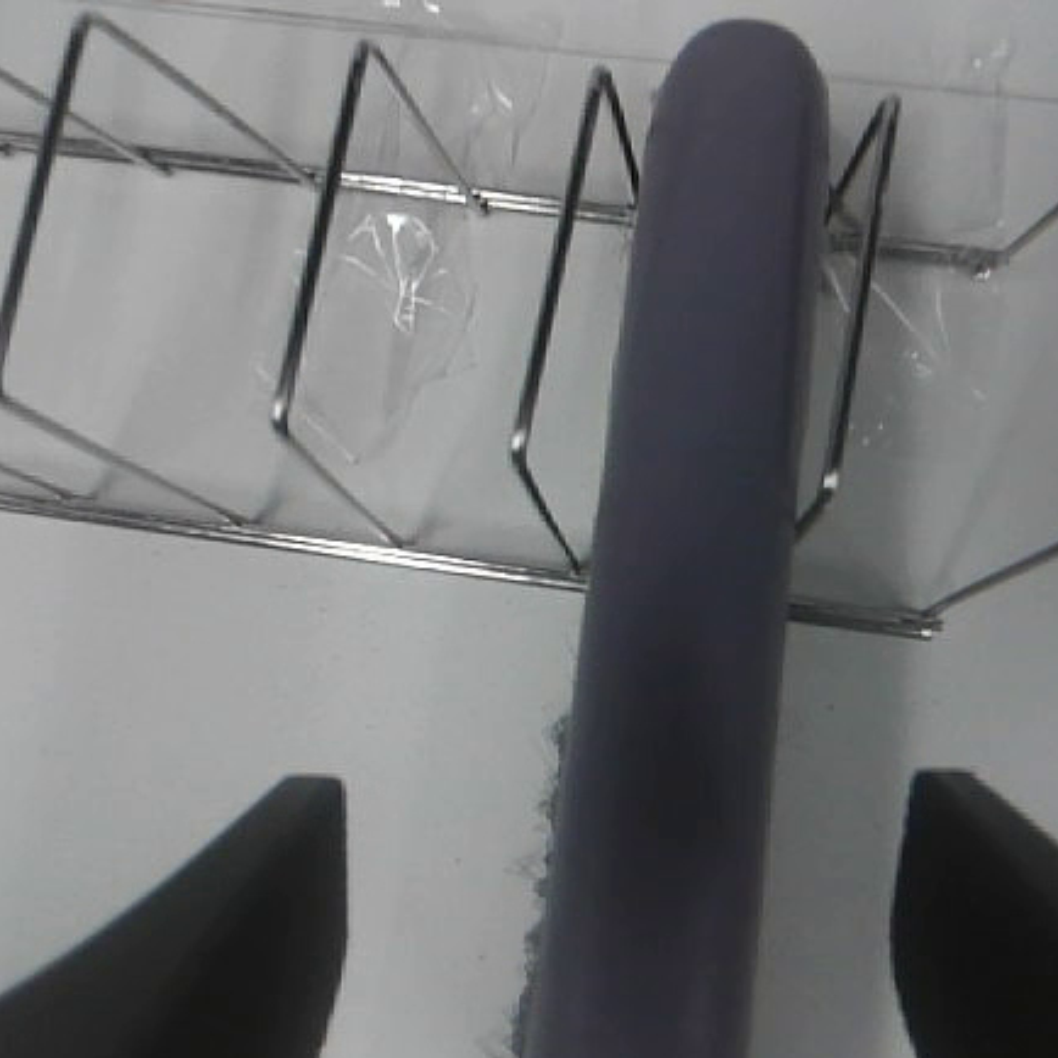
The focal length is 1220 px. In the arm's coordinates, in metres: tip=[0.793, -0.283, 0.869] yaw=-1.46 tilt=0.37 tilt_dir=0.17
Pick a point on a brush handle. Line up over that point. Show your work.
Brush handle: pixel (637, 1029)
Going straight down, the gripper lands at: (620, 784)
Gap right in the image ≈ 0.003 m
Gap up in the image ≈ -0.029 m
Image right, in the arm's axes = (cos(yaw), sin(yaw)) = (cos(-1.46), sin(-1.46)) = (0.111, -0.994)
Image up, in the arm's axes = (-sin(yaw), cos(yaw)) = (0.994, 0.111)
Move = gap right × image right + gap up × image up = 0.003 × (0.111, -0.994) + (-0.029) × (0.994, 0.111) = (-0.028, -0.006) m
Goal = tip + move = (0.793, -0.283) + (-0.028, -0.006) = (0.765, -0.289) m
Length of the move = √((-0.028)² + (-0.006)²) = 0.029 m
Lined up to begin with (within 0.02 m)? 0.029 ≥ 0.02, so no
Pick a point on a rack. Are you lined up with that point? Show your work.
Rack: pixel (47, 493)
Going straight down, the gripper lands at: (620, 784)
Gap right in the image ≈ -0.126 m
Gap up in the image ≈ 0.041 m
Image right, in the arm's axes = (cos(yaw), sin(yaw)) = (cos(-1.46), sin(-1.46)) = (0.111, -0.994)
Image up, in the arm's axes = (-sin(yaw), cos(yaw)) = (0.994, 0.111)
Move = gap right × image right + gap up × image up = -0.126 × (0.111, -0.994) + 0.041 × (0.994, 0.111) = (0.027, 0.130) m
Goal = tip + move = (0.793, -0.283) + (0.027, 0.130) = (0.820, -0.153) m
Length of the move = √(0.027² + 0.130²) = 0.133 m
Lined up (within 0.02 m)? 0.133 ≥ 0.02, so no
